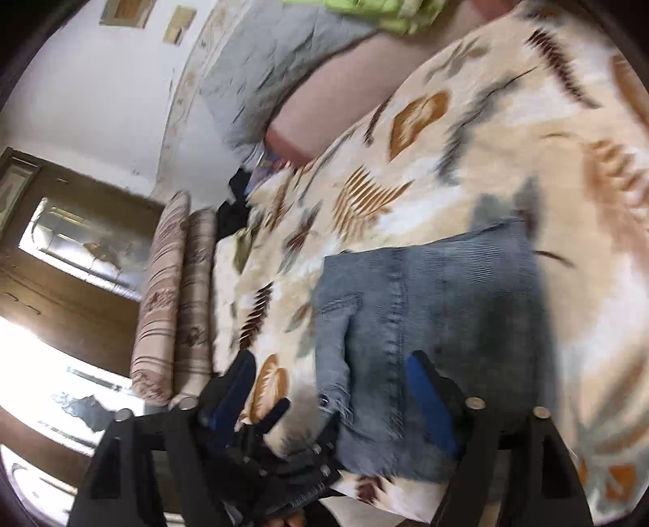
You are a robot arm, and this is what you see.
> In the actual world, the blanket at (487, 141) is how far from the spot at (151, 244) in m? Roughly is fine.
1.51 m
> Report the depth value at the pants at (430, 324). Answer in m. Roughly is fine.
0.17 m
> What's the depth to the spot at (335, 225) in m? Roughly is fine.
0.40 m
